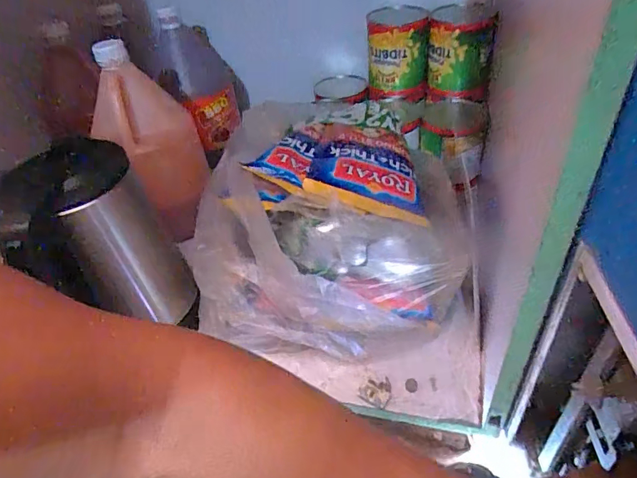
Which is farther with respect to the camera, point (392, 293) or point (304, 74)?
point (304, 74)

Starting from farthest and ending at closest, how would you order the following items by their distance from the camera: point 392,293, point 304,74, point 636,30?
1. point 304,74
2. point 392,293
3. point 636,30

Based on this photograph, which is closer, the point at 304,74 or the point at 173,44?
the point at 173,44

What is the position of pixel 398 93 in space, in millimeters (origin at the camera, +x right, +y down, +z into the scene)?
(136, -247, 751)

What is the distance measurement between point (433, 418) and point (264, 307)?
8.22 inches

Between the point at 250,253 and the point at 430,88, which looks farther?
the point at 430,88

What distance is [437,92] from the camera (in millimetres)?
735

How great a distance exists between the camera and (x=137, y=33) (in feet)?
2.76

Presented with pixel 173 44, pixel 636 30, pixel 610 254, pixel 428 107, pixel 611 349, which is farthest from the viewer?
pixel 173 44

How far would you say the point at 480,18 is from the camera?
0.66 m

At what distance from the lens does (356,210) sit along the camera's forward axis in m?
0.49

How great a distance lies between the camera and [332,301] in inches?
17.97

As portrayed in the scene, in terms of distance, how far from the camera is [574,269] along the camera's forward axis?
0.904 feet

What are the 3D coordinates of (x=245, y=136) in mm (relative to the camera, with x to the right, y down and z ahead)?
(-129, -181, 784)

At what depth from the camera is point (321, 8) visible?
0.77 meters

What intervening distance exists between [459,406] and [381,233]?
0.649ft

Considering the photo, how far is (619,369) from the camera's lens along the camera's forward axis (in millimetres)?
291

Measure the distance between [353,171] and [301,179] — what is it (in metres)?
0.06

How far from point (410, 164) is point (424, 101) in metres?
0.23

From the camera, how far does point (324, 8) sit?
765 mm

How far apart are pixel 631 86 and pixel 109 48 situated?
1.939 ft

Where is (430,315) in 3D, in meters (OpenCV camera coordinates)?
(0.128, 0.087, 0.508)

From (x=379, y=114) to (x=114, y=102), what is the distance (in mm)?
357
